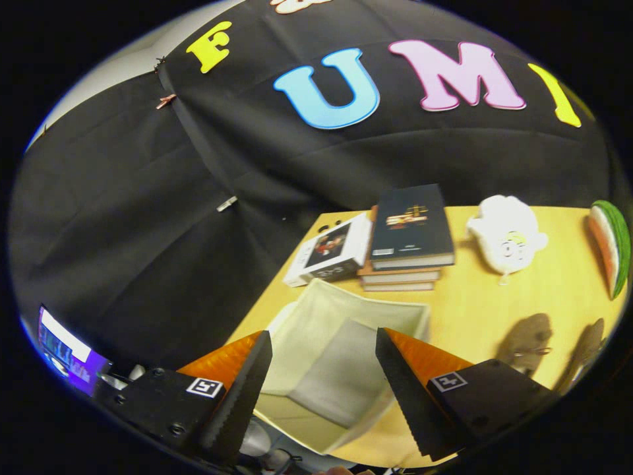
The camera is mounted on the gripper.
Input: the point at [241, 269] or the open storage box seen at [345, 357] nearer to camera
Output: Looks like the open storage box seen at [345, 357].
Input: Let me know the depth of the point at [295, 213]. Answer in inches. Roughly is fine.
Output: About 39 inches from the camera.
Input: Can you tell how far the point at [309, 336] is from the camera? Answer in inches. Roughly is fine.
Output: 14 inches.
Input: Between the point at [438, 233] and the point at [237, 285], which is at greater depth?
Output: Farther: the point at [237, 285]
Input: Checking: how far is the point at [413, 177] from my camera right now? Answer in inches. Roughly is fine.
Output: It's about 26 inches away.
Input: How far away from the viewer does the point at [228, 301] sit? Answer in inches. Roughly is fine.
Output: It's roughly 38 inches from the lens.
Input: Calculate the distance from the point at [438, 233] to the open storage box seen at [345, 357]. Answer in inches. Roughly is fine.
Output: It comes to 13 inches.
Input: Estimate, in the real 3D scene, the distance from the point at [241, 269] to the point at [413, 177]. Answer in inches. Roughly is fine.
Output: Straight line: 36 inches.
